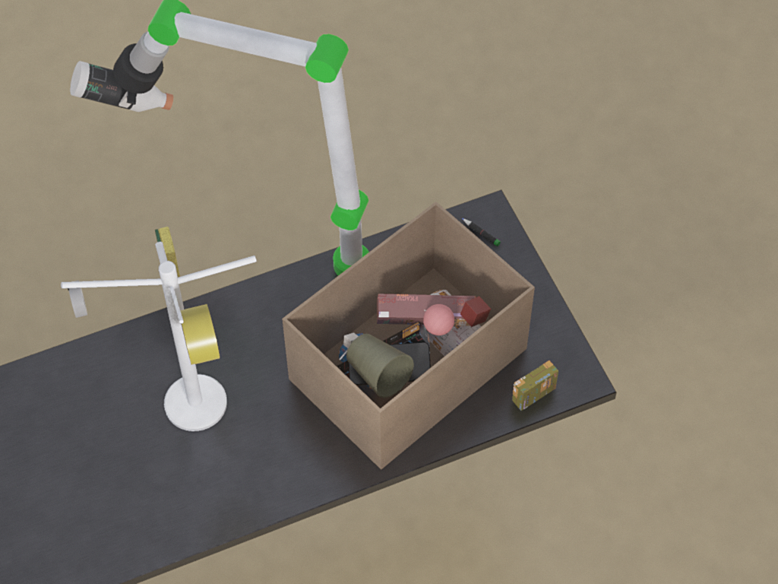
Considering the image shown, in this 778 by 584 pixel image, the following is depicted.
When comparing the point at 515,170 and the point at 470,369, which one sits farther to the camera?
the point at 515,170

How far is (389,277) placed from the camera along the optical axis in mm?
3178

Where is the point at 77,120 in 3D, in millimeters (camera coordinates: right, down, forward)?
(-830, -457, 4434)

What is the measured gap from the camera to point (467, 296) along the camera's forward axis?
10.097 ft

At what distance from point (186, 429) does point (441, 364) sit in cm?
51.5

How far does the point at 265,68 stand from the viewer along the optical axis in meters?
4.527

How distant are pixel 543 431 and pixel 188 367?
1199 mm

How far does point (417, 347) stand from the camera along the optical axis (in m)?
3.036

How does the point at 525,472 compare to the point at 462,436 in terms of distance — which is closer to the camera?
the point at 462,436

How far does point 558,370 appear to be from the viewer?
309.5 cm

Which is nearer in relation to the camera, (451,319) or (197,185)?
(451,319)

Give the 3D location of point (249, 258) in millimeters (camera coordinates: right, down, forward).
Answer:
(-234, -55, 2788)

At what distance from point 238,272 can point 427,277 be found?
998mm

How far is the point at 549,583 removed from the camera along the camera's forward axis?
372.4 cm

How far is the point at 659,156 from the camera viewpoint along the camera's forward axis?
436.3 centimetres

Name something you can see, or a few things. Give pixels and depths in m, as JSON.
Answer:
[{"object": "ball", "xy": [438, 319], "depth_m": 3.003}]

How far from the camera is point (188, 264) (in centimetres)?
418.7

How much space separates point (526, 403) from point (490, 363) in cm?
10.0
